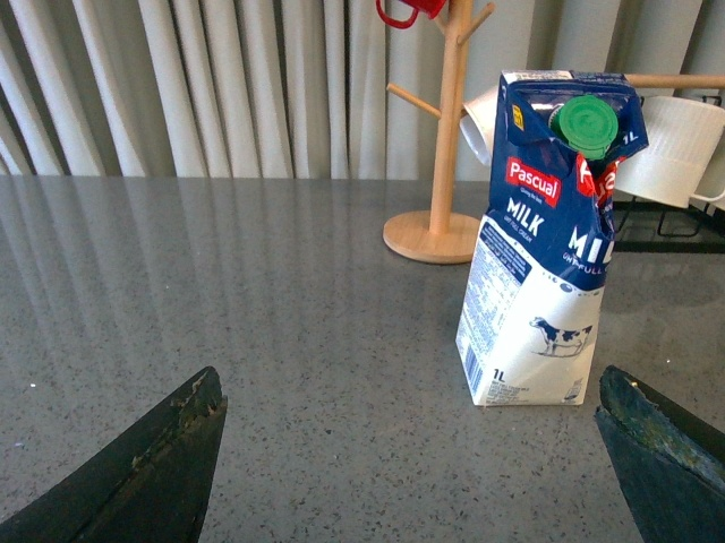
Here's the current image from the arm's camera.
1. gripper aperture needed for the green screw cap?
29 millimetres
